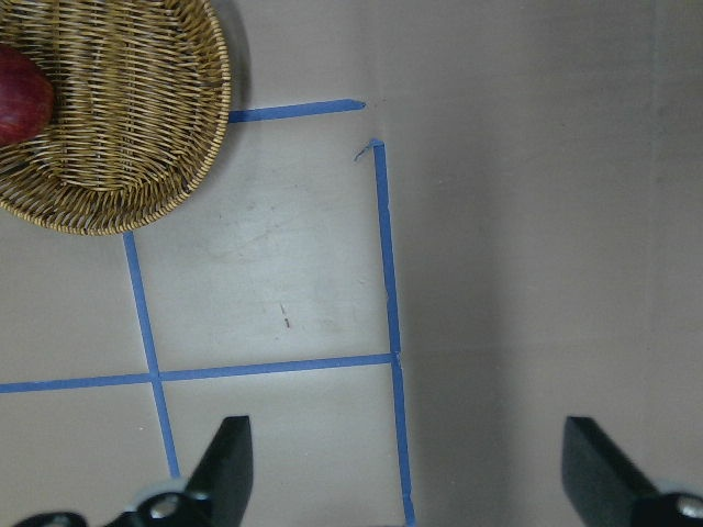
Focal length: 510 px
The point at (60, 212) is less than 30 cm from camera, true? (yes/no) No
what is distance of the point at (25, 31) to the camera
Use centimeters. I'd say 42.7 cm.
I want to know how far the point at (572, 397) is from the camera. Use centimeters. I'd say 51.6 cm.
Looking at this photo, what's the depth of the point at (143, 457) (centimeters)? That's 54.3 cm.
Which one is less deep in the scene, the point at (146, 172) or the point at (87, 417)? The point at (146, 172), it seems.
